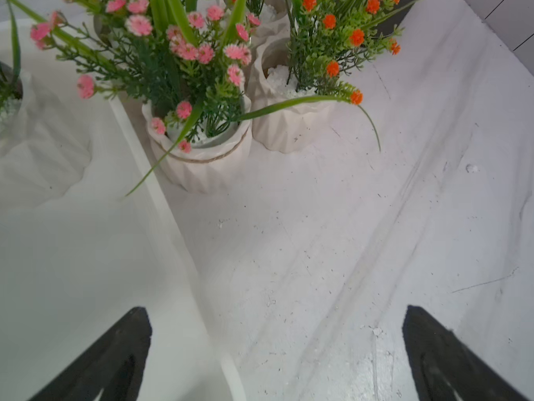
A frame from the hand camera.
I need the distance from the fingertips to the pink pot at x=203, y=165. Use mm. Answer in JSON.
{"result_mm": 131}

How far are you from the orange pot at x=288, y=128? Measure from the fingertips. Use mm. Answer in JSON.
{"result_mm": 178}

